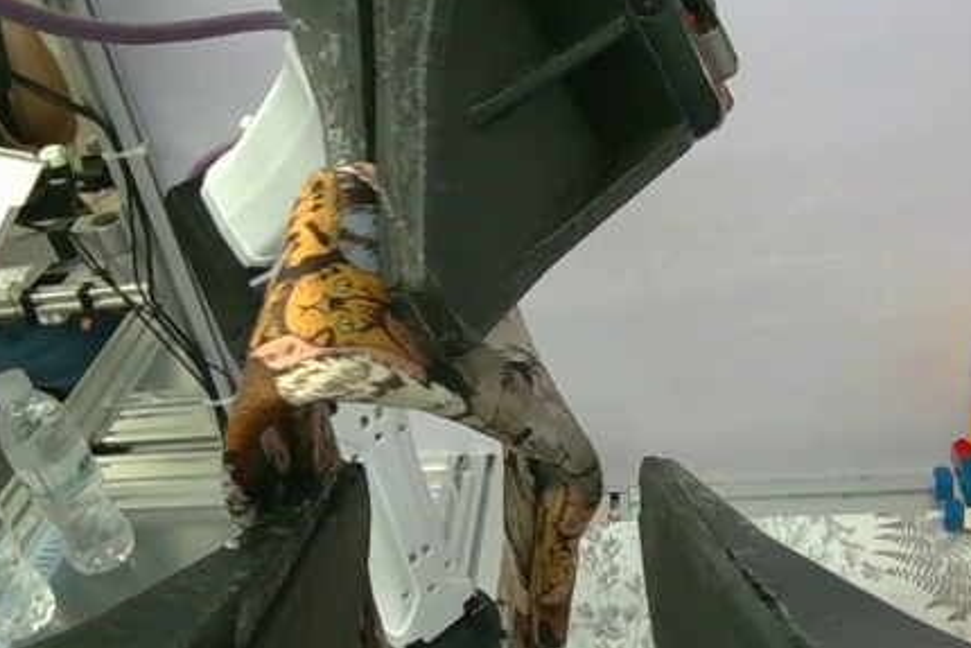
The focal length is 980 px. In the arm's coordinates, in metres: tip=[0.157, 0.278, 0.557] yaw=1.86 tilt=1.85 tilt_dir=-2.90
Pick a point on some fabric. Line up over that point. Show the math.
Fabric: pixel (335, 351)
Spot straight below the gripper: (503, 472)
Error right in the picture ≈ -0.013 m
Error up in the picture ≈ -0.020 m, after correcting for the viewing angle (in raw pixels, the point is above the landing spot)
Picture right, in the arm's axes = (cos(yaw), sin(yaw)) = (cos(1.86), sin(1.86)) = (-0.285, 0.958)
Picture up, in the arm's axes = (-sin(yaw), cos(yaw)) = (-0.958, -0.285)
Move = error right × picture right + error up × picture up = -0.013 × (-0.285, 0.958) + (-0.020) × (-0.958, -0.285) = (0.023, -0.007) m
Goal = tip + move = (0.157, 0.278) + (0.023, -0.007) = (0.180, 0.271) m
Length of the move = √(0.023² + (-0.007)²) = 0.024 m
Lined up before the move (within 0.02 m)? 0.024 ≥ 0.02, so no
